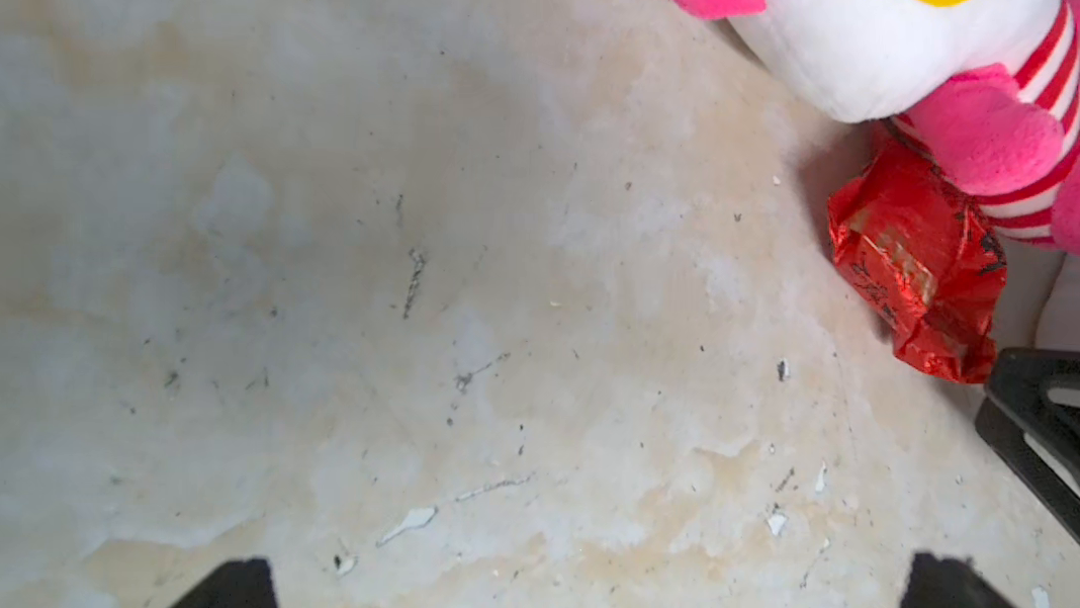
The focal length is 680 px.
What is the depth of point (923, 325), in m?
0.24
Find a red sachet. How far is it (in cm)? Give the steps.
Position in the image: (914, 245)
Endpoints: (864, 298), (983, 216)
Size in pixels = √((983 − 864)² + (298 − 216)²) = 145 px
Real size ≈ 5.0 cm
Distance = focal length × real size ÷ size in pixels = 680 × 5.0 ÷ 145 = 23.4 cm
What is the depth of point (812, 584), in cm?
22.6
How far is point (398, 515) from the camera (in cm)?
16.4
